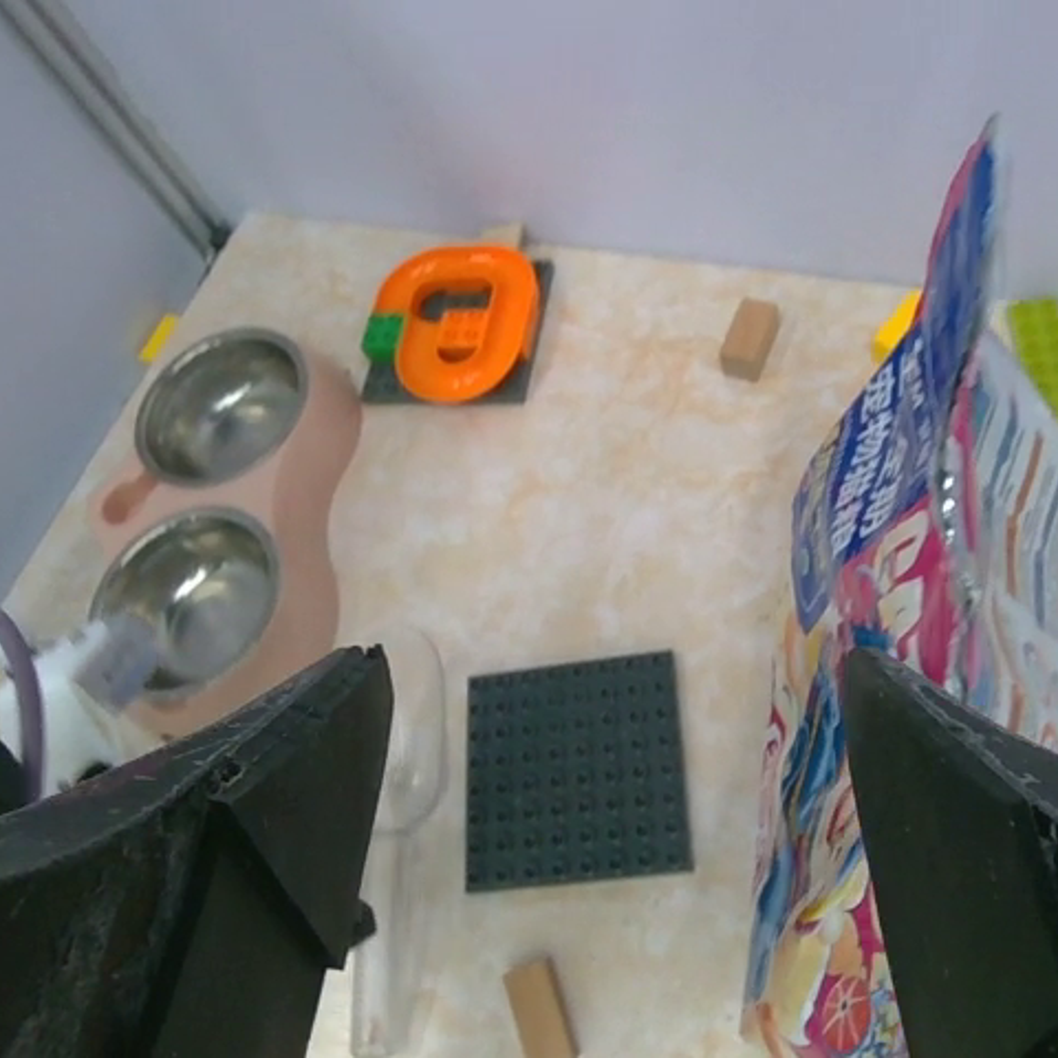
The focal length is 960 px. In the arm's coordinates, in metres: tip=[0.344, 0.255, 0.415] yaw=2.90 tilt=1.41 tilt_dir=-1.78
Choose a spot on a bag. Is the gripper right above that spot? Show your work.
Bag: at (933, 552)
Going straight down, the gripper lands at: (753, 922)
Error right in the image ≈ 0.067 m
Error up in the image ≈ 0.070 m
Image right, in the arm's axes = (cos(yaw), sin(yaw)) = (cos(2.90), sin(2.90)) = (-0.971, 0.239)
Image up, in the arm's axes = (-sin(yaw), cos(yaw)) = (-0.239, -0.971)
Move = error right × image right + error up × image up = 0.067 × (-0.971, 0.239) + 0.070 × (-0.239, -0.971) = (-0.082, -0.052) m
Target = tip + move = (0.344, 0.255) + (-0.082, -0.052) = (0.262, 0.203) m
Length of the move = √((-0.082)² + (-0.052)²) = 0.097 m
Lined up (within 0.02 m)? 0.097 ≥ 0.02, so no
